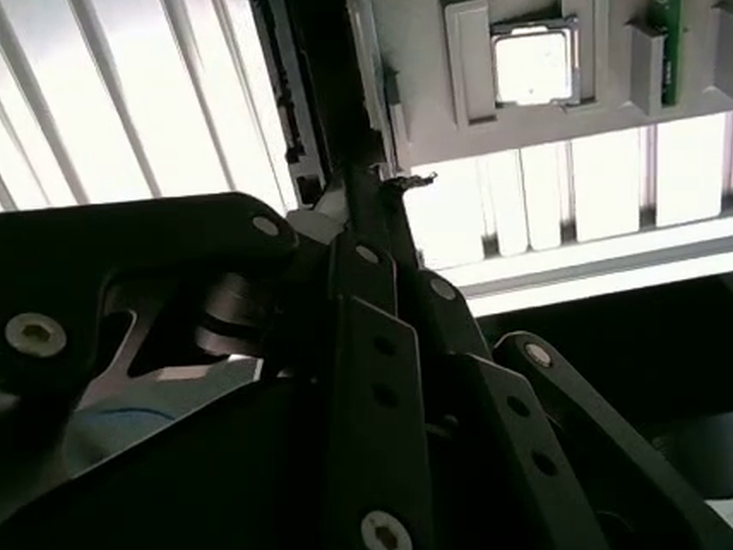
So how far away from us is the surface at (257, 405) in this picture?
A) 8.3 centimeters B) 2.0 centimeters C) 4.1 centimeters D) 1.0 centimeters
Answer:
A
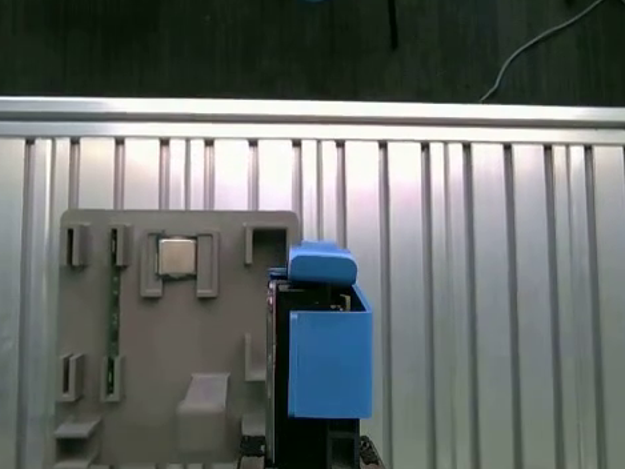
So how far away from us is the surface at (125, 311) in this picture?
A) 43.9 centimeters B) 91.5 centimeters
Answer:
A
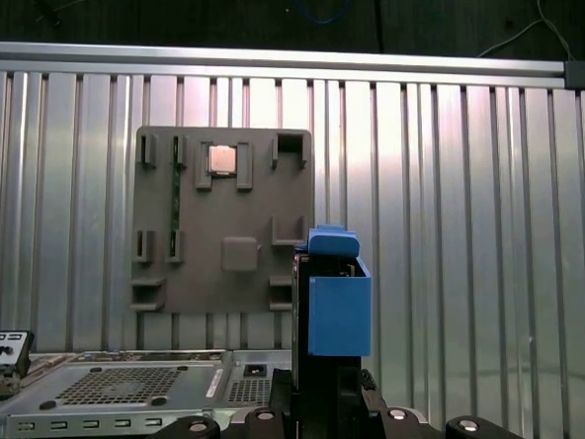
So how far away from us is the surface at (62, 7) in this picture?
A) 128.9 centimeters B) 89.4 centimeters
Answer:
A
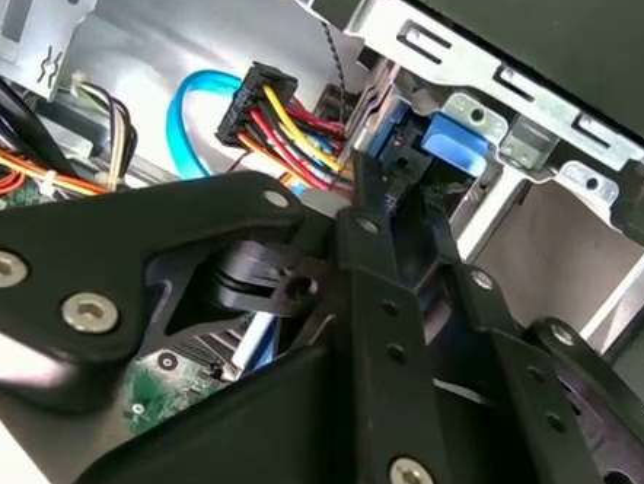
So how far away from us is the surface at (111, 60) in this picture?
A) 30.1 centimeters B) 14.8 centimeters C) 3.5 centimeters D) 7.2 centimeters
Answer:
A
